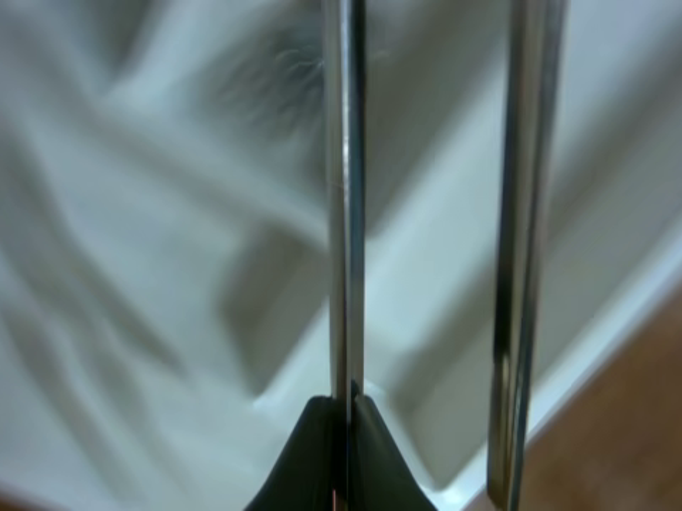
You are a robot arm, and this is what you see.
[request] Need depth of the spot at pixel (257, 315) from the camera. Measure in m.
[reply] The range from the camera to the spot at pixel (257, 315) is 0.232 metres.
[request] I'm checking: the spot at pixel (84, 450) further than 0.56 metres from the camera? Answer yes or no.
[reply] No
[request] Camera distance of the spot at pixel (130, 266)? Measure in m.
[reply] The distance between the lens and the spot at pixel (130, 266) is 0.220 metres.
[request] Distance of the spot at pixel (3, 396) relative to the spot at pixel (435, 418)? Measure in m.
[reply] The spot at pixel (435, 418) and the spot at pixel (3, 396) sit about 0.227 metres from each other.
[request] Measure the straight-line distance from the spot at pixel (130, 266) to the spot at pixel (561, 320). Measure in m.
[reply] The segment joining the spot at pixel (130, 266) and the spot at pixel (561, 320) has a length of 0.211 metres.
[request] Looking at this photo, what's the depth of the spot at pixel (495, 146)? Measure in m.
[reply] Seen from the camera, the spot at pixel (495, 146) lies at a depth of 0.210 metres.
